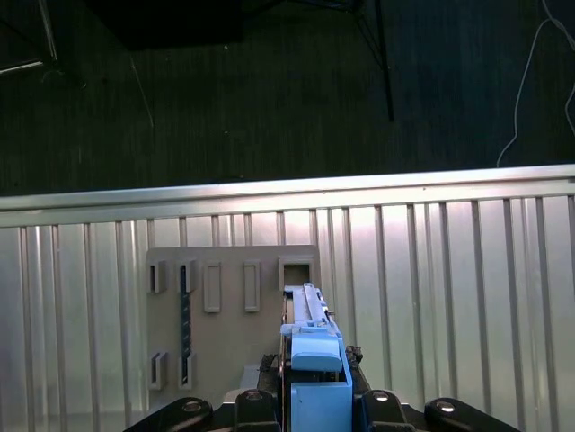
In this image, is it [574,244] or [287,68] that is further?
[287,68]

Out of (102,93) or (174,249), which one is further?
(102,93)

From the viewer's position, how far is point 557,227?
430 millimetres

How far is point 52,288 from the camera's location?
1.409 ft

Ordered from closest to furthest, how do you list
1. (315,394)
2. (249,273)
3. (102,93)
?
(315,394), (249,273), (102,93)

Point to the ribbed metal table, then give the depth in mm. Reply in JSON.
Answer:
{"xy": [467, 270], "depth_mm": 430}

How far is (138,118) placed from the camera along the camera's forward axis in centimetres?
126.9

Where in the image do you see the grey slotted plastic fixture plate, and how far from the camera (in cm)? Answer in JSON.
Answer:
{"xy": [225, 333], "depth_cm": 41.8}

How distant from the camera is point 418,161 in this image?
1.264 meters

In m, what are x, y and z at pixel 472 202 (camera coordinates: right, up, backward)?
(0.227, 0.022, -0.434)

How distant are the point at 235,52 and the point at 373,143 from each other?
59.3 centimetres

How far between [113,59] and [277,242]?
3.961 feet

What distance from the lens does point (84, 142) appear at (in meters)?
1.266

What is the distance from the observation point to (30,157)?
4.145 ft

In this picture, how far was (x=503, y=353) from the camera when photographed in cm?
42.7

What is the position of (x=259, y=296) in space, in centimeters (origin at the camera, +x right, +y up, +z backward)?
(-3.3, -8.9, -41.5)

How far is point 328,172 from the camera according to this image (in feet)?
4.141

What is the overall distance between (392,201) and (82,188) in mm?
1198

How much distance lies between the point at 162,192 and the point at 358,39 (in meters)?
1.124
